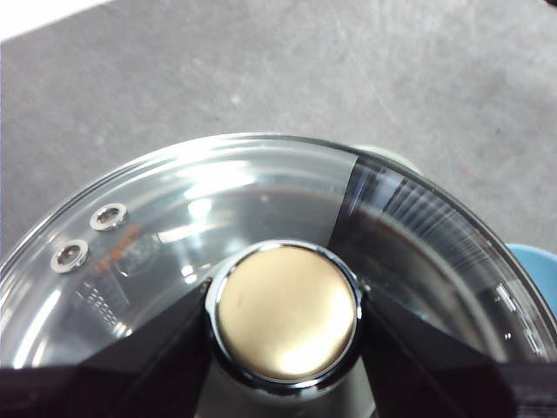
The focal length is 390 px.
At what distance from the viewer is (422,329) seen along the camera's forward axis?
9.3 centimetres

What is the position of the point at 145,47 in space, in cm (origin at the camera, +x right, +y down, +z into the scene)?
(-17.7, -20.7, 50.6)

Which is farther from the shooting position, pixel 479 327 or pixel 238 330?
pixel 479 327

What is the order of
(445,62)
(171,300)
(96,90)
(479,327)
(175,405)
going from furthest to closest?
(445,62) > (96,90) > (171,300) > (479,327) > (175,405)

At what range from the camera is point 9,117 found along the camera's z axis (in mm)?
424

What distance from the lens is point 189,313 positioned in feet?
0.33

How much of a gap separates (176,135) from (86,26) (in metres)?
0.24

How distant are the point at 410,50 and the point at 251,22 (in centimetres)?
22.3

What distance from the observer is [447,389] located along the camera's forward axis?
7.0cm

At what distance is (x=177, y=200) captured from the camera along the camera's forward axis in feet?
0.60

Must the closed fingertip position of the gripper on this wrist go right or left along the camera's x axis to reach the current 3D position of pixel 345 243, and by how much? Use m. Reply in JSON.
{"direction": "right", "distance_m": 0.028}

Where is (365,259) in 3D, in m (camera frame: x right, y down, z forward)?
(0.037, 0.023, 0.180)

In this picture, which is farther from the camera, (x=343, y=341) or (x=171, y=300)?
(x=171, y=300)

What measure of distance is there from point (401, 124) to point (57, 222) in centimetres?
38.1

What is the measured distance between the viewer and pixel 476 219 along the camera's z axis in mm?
166

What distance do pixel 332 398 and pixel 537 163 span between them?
0.42 m

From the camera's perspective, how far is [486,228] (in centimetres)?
16.4

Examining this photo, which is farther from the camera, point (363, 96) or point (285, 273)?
point (363, 96)

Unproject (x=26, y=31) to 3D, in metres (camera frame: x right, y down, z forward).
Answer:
(-0.337, -0.232, 0.514)

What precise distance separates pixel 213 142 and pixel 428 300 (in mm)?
122

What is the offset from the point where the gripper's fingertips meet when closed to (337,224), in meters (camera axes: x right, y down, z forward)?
(0.025, -0.020, 0.052)

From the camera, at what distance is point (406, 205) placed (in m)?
0.18

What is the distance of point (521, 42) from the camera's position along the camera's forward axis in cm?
58.0

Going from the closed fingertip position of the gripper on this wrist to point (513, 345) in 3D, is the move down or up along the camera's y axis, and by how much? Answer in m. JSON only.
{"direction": "down", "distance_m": 0.023}

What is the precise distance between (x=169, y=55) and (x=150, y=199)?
0.38 meters

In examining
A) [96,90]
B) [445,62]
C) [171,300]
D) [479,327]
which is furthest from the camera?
[445,62]

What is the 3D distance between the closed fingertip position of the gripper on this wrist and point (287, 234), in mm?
59
